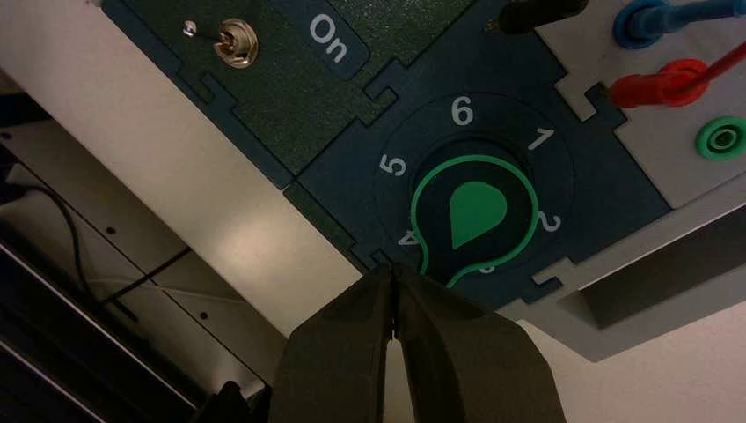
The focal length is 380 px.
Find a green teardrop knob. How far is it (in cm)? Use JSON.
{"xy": [476, 215], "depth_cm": 12.5}
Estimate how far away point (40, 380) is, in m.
0.29
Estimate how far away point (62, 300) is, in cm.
32.9
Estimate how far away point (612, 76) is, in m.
0.12
